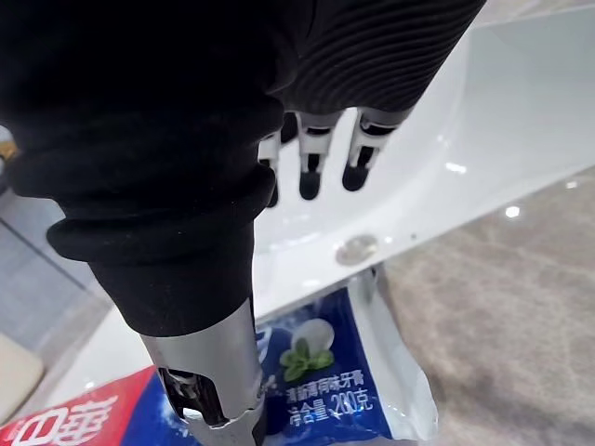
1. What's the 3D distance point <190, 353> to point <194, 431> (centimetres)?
3.4 cm
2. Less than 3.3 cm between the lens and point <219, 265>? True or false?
false
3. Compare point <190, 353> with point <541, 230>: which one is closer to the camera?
point <190, 353>
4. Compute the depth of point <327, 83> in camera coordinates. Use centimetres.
8.3 cm
